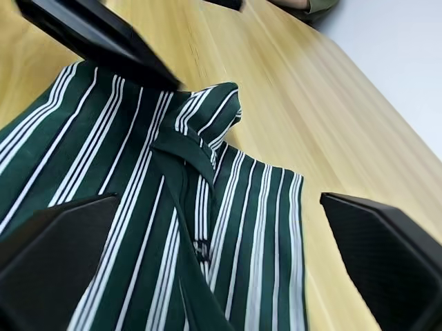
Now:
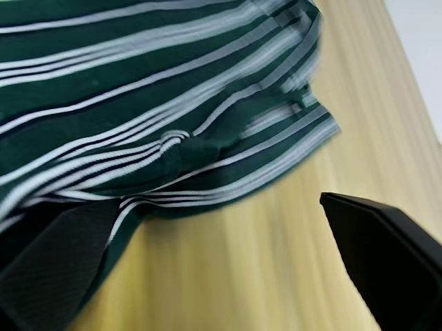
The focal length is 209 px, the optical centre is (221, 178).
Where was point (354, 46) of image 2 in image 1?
[308, 146]
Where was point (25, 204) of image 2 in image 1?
moved
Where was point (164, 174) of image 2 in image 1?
moved
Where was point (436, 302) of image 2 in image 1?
on the gripper
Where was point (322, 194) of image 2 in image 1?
on the gripper
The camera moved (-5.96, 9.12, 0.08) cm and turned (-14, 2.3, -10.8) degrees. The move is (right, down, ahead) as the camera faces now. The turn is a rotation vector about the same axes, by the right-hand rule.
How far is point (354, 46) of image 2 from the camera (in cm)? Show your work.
In image 1: (308, 146)
Lens distortion: small
Without the rotation = (308, 146) rotated by (14, -2.3, 10.8) degrees = (313, 109)
Shift in y = 109 - 46 = 63 px
Pixels from centre = 109 - 178 = -69 px
Depth = (focal length * move down - pixels from centre * move ahead) / shift = (209 * 9.12 - (-69) * 0.08) / 63 = (1906.08 - (-5.52)) / 63 = 1911.6 / 63 = 30.3 cm
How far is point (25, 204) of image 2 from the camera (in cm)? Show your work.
In image 1: it moved, so can't triangulate
Estimated depth ~ 7.6 cm
